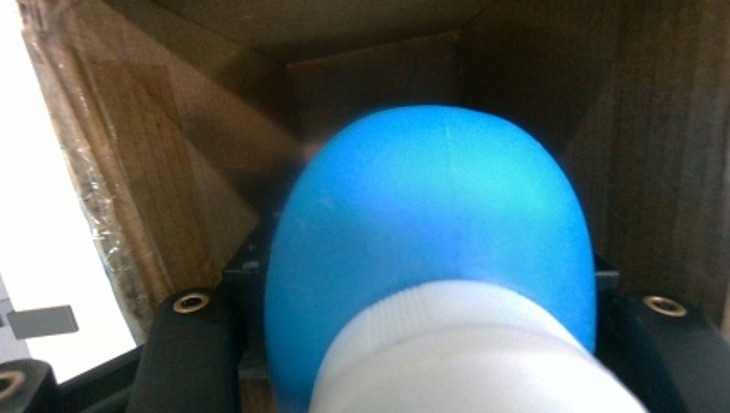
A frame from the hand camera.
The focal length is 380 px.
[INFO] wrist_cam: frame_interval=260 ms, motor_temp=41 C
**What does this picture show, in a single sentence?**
It shows a close-up of a blue bottle with a white top between black gripper fingers, with brown cardboard behind it.

**What's the straight distance from the rounded blue bottle at (429,215) over to the spot at pixel (212,293)? Round it. Don't use digits.**
four centimetres

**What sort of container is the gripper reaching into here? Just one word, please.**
Box

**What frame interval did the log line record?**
The log line recorded a frame interval of 260 ms.

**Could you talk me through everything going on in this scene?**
A black gripper is holding a smooth, rounded blue bottle with a white ridged cap, which points toward the camera. Behind it are the brown cardboard walls of a box, with shiny clear tape along the left edge. Past that edge, there's a bright white area with a small grey rectangle near the bottom.

